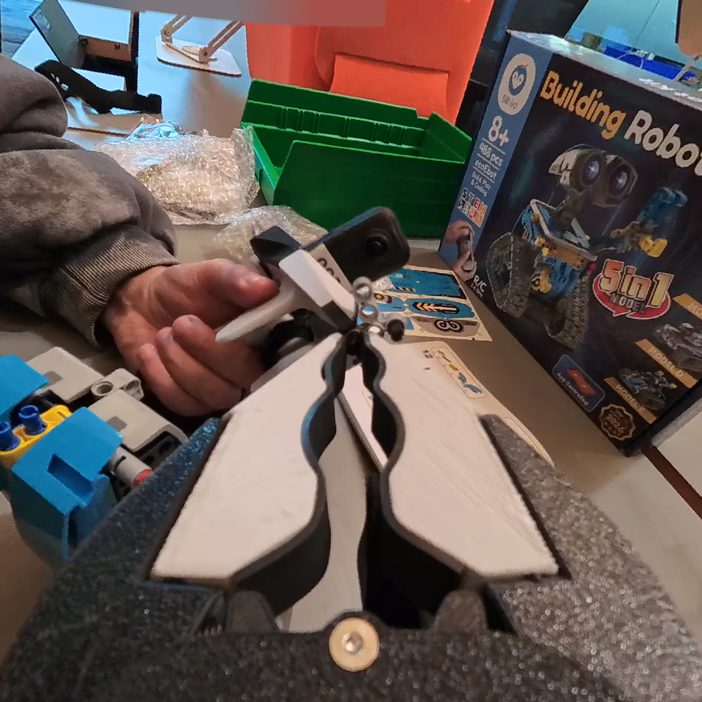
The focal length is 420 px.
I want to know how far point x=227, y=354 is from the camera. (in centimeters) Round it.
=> Point x=227, y=354 sits about 23 centimeters away.
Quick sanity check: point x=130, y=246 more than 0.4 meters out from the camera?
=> no
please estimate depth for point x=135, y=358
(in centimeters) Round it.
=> Depth: 26 centimeters.
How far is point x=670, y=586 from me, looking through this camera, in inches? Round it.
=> About 10 inches from the camera.
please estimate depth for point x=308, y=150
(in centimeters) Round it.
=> Close to 43 centimeters.
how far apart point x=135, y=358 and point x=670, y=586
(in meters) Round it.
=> I get 0.38 meters.
